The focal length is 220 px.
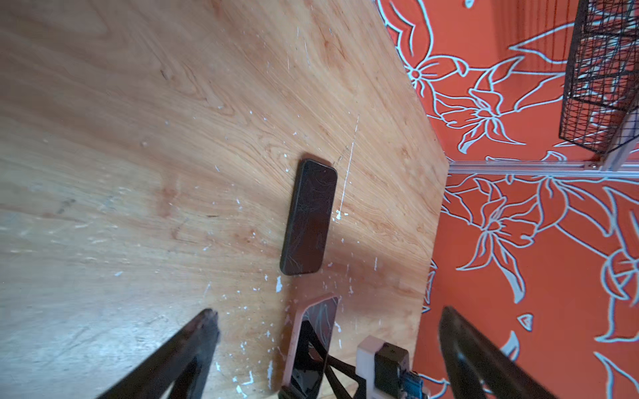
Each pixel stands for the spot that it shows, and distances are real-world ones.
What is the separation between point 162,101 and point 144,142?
3.6cm

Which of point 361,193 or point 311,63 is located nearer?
point 311,63

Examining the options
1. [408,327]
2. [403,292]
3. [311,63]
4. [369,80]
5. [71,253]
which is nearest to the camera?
[71,253]

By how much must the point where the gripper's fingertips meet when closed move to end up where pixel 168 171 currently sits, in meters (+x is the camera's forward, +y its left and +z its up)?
(0.103, 0.137, 0.069)

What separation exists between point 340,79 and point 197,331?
0.355 metres

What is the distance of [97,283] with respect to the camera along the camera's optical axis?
170 mm

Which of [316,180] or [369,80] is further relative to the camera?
[369,80]

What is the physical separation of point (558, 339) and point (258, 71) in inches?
35.50

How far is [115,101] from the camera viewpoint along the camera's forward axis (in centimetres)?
17.0

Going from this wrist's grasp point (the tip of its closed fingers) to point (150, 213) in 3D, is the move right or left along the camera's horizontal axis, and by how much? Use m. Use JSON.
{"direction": "left", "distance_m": 0.147}

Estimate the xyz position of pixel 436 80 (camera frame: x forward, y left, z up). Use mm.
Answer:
(558, -283, 263)

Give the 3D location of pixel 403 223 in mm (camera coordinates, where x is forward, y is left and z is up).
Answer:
(574, -207, -74)

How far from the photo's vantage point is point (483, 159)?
797mm

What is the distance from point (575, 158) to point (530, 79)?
35.9 centimetres

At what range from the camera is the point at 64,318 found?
160 mm

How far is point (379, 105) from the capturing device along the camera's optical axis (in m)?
0.444

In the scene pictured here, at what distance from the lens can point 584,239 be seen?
614mm

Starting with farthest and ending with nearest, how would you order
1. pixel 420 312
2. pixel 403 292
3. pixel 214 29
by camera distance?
pixel 420 312, pixel 403 292, pixel 214 29

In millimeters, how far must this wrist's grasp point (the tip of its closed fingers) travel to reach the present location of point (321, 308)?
275

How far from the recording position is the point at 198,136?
0.700ft

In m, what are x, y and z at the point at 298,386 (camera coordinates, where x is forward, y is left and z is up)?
(0.293, 0.032, -0.238)

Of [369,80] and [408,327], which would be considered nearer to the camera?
[369,80]

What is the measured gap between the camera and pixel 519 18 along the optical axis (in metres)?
0.392

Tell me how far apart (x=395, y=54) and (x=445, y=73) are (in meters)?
0.149

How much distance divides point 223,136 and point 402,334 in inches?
25.83

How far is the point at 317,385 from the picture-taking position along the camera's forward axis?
12.36 inches

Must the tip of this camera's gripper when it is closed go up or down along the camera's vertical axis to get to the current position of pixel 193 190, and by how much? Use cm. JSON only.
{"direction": "up", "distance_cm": 5.3}
